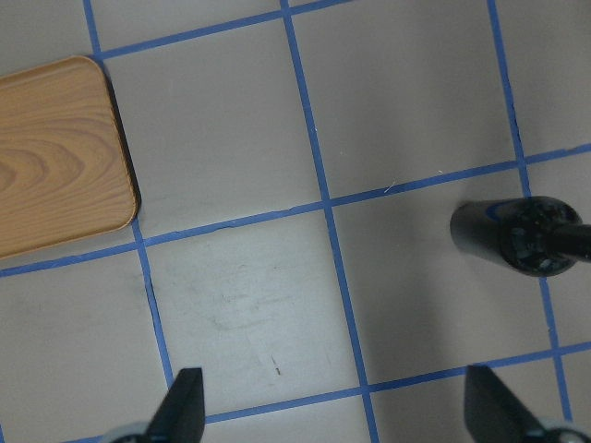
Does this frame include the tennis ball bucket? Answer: nope
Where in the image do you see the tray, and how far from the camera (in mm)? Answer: (55,157), 538 millimetres
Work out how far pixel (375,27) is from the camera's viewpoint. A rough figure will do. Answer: 519 millimetres
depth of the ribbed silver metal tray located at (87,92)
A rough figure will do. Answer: not visible
